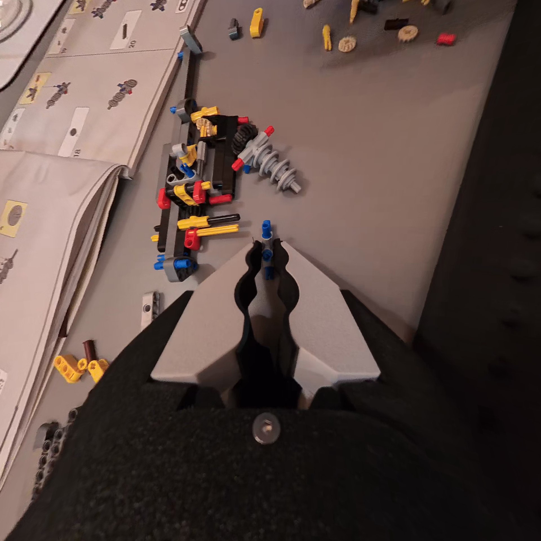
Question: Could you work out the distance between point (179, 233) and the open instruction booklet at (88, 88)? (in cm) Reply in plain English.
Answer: The distance is about 21.2cm.

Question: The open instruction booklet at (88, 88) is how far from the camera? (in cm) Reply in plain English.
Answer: 23.2cm.

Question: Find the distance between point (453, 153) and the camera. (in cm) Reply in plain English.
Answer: The camera is 14.1cm from point (453, 153).

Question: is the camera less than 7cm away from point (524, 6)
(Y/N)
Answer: N

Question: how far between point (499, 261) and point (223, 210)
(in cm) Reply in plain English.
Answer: Estimated: 16.1cm.

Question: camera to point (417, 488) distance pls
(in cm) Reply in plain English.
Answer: Looks like 4.2cm.

